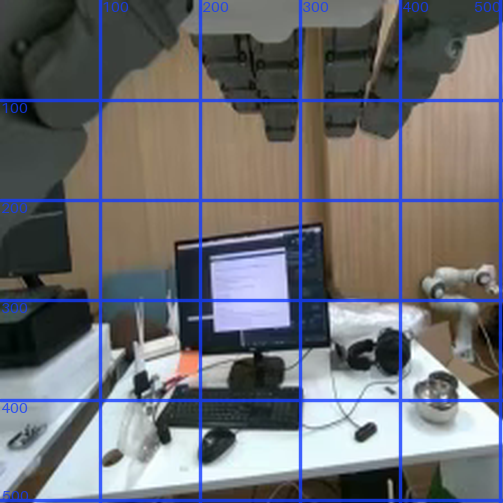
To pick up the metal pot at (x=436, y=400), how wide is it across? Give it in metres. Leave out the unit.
0.106
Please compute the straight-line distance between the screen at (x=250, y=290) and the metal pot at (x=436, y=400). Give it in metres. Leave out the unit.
0.613
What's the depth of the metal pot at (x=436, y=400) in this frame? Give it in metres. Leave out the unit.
0.830
